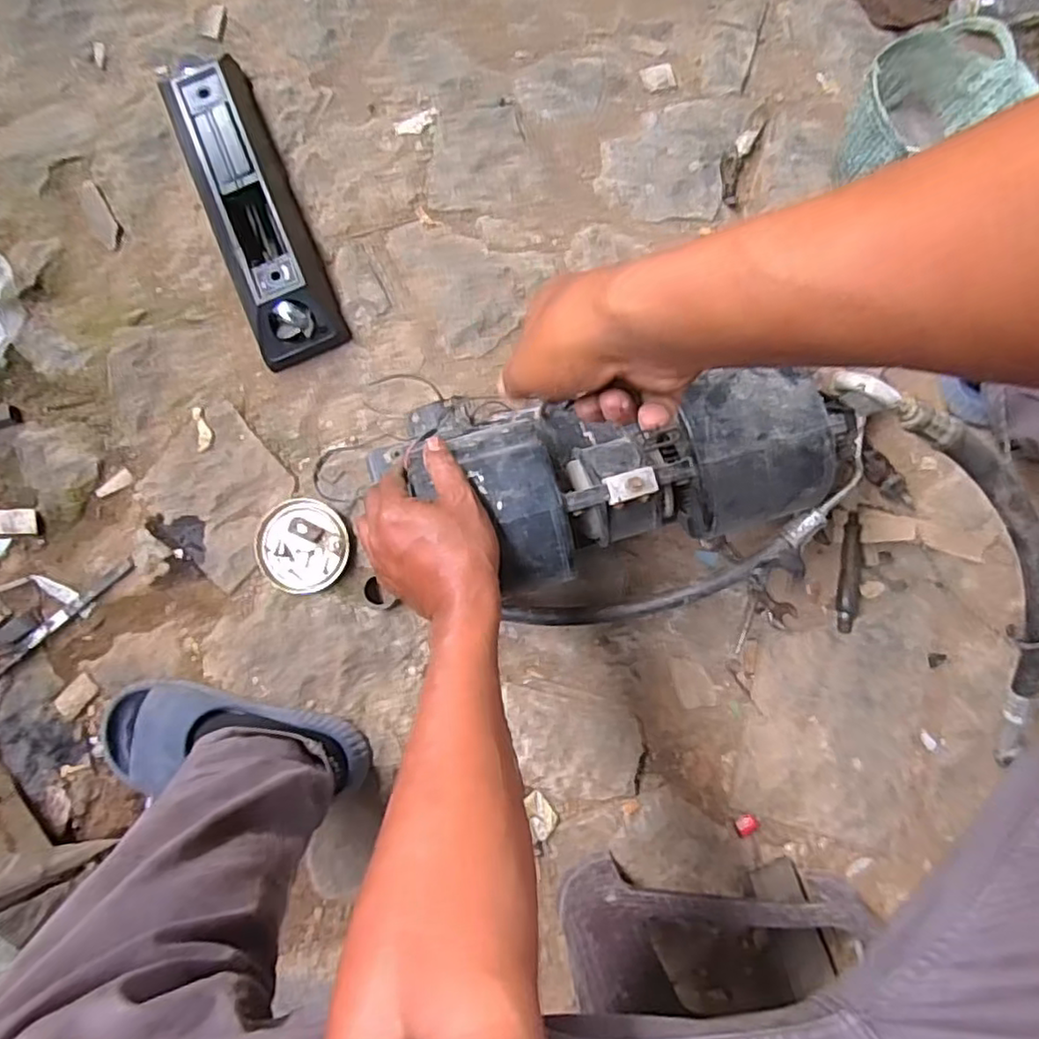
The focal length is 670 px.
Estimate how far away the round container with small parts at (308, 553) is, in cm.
77.1
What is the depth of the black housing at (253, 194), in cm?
80.2
